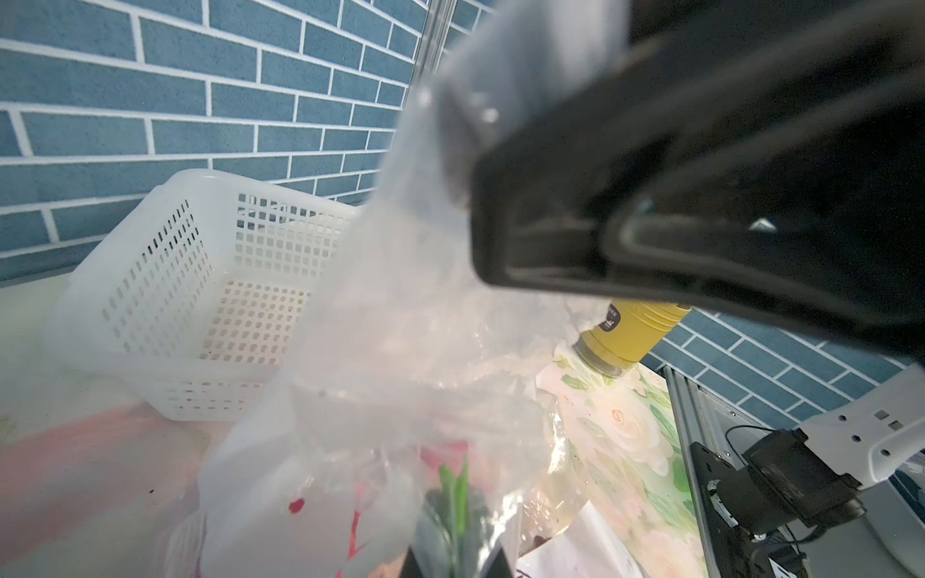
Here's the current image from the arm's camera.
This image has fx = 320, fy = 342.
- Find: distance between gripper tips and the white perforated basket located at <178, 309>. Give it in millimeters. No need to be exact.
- 330 mm.
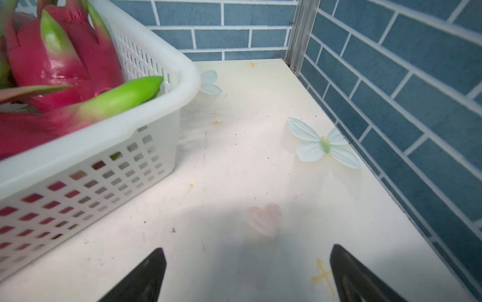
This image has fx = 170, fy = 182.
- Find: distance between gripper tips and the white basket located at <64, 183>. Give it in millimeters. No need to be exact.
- 114 mm.
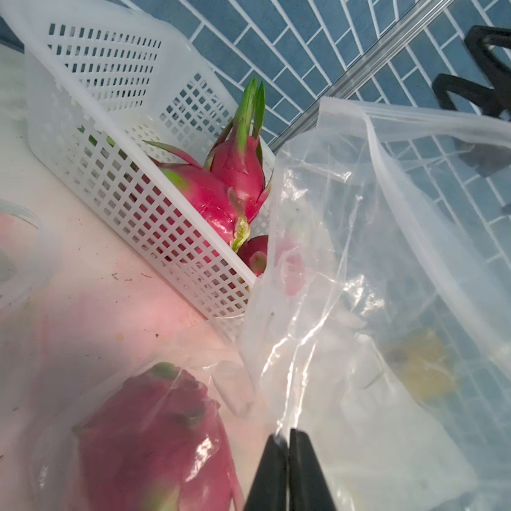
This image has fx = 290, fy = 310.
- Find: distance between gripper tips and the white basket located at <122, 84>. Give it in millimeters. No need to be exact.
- 384 mm.
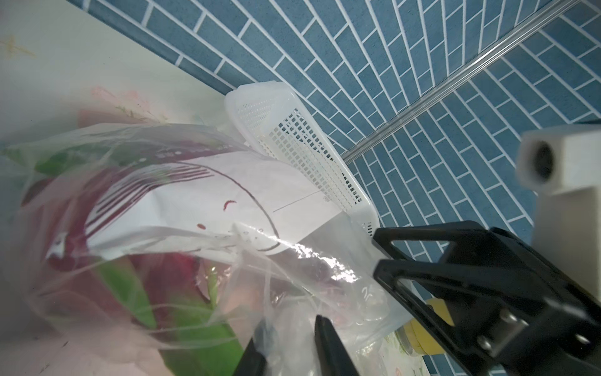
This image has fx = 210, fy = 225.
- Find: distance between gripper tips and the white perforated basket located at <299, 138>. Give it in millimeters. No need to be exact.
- 408 mm.
